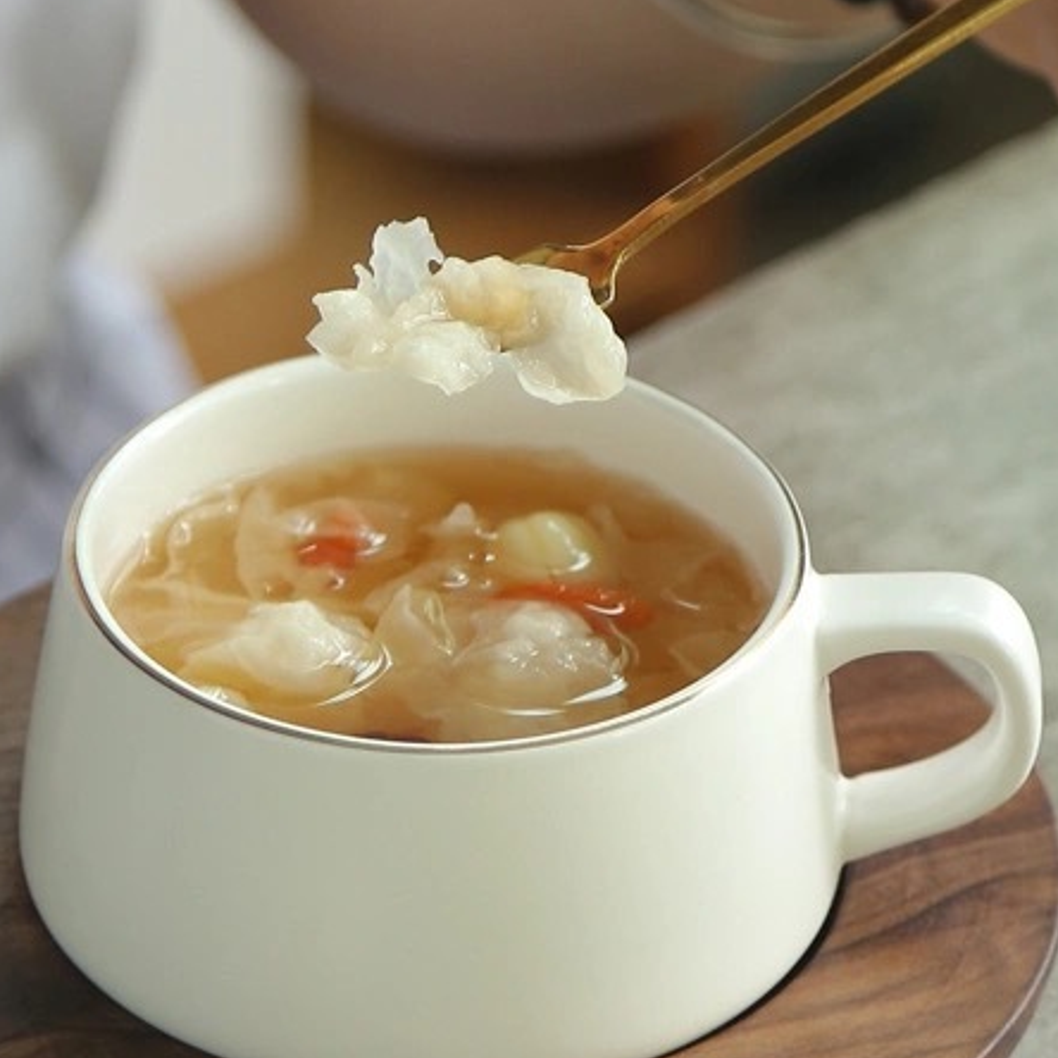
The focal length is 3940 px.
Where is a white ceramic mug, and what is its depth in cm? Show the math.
Pixel: (477, 837)
Edges: (20, 816), (1035, 737)
Span in pixels = √((1035 − 20)² + (816 − 737)²) = 1018 px
Physical span ≈ 13.1 cm
Depth = focal length × physical span / span in pixels = 3940 × 13.1 / 1018 = 50.7 cm
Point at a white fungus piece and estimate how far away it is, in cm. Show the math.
Pixel: (470, 320)
Edges: (318, 294), (627, 353)
Span in pixels = √((627 − 318)² + (353 − 294)²) = 315 px
Physical span ≈ 4.3 cm
Depth = focal length × physical span / span in pixels = 3940 × 4.3 / 315 = 53.8 cm
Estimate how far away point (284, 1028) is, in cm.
50.7
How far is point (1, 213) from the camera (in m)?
0.725
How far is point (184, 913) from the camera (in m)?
0.507
